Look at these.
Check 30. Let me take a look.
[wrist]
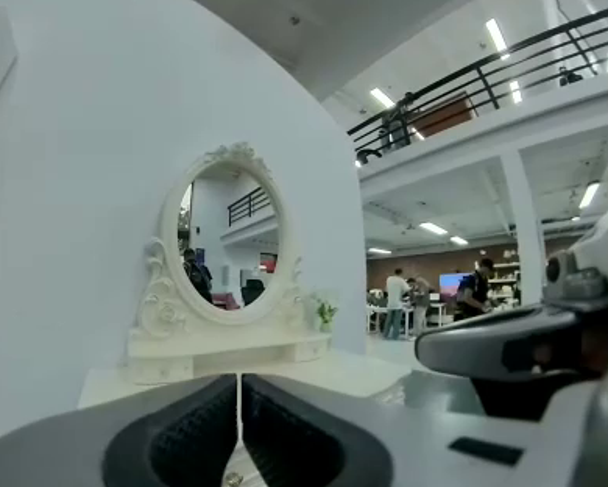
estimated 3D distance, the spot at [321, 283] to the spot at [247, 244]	42.9 centimeters
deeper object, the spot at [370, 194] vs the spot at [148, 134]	The spot at [370, 194]
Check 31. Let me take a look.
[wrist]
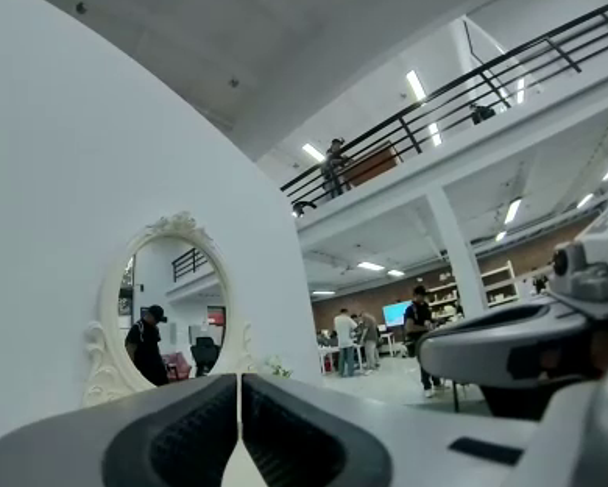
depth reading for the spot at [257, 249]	122.0 centimeters
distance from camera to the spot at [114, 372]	45.8 centimeters
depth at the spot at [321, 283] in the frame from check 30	115.2 centimeters
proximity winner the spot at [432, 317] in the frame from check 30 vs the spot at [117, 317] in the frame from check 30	The spot at [117, 317] in the frame from check 30
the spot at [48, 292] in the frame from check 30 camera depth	40.8 centimeters
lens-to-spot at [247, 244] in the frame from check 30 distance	93.4 centimeters
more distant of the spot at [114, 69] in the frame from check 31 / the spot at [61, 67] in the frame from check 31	The spot at [114, 69] in the frame from check 31
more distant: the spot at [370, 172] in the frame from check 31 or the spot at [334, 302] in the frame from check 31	The spot at [334, 302] in the frame from check 31
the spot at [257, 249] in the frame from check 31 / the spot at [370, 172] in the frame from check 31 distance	287.6 centimeters
